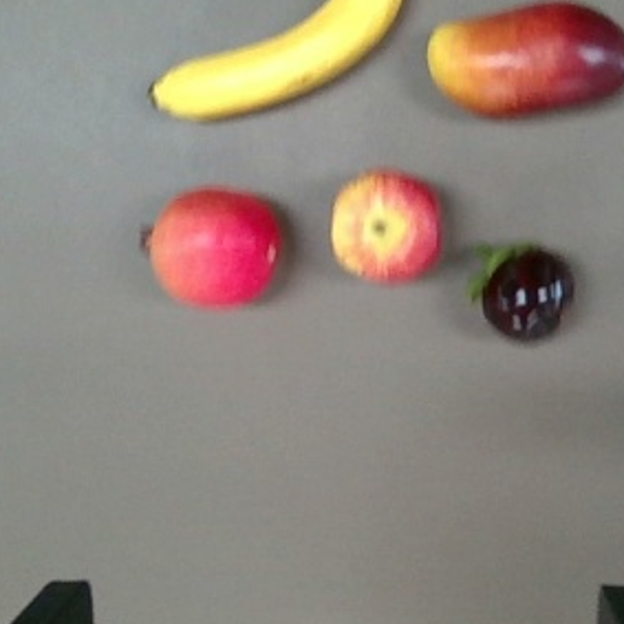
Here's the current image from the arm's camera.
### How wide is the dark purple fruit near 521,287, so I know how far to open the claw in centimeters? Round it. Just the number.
6

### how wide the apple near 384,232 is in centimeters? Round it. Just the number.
6

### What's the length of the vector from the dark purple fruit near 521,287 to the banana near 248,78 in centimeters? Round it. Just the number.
21

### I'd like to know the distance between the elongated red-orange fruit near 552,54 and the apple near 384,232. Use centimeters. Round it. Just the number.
14

